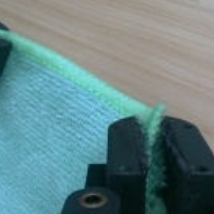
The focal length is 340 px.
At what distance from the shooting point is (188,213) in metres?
0.074

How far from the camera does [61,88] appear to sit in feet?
0.392

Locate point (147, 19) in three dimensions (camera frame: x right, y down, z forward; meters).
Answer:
(0.040, -0.085, 0.335)

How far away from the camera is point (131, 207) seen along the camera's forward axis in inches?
2.92

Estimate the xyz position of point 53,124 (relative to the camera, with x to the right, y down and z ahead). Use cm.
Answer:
(-1.8, 0.6, 11.6)

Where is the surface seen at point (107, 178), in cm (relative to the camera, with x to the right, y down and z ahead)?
(0.0, 1.6, 7.3)

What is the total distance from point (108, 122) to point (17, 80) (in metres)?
0.046

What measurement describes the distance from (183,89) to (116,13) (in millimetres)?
128

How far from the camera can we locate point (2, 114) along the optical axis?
0.132m

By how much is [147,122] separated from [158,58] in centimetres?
20.0

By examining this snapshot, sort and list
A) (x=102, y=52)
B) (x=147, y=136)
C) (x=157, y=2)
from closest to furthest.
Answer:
(x=147, y=136), (x=102, y=52), (x=157, y=2)

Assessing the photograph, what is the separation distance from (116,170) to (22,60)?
7.5cm

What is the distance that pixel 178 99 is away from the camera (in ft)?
0.835

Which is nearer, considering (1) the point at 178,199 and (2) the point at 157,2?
(1) the point at 178,199

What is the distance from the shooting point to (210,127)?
23.2 centimetres

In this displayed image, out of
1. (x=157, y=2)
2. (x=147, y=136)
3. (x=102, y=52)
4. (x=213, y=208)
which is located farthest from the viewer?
(x=157, y=2)

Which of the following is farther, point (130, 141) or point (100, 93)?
point (100, 93)

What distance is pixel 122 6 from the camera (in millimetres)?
356

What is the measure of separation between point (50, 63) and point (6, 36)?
0.026m

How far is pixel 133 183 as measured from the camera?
0.073 m

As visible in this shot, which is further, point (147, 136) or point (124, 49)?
point (124, 49)

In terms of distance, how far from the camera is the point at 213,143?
22.3cm

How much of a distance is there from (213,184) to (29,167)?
0.067 m
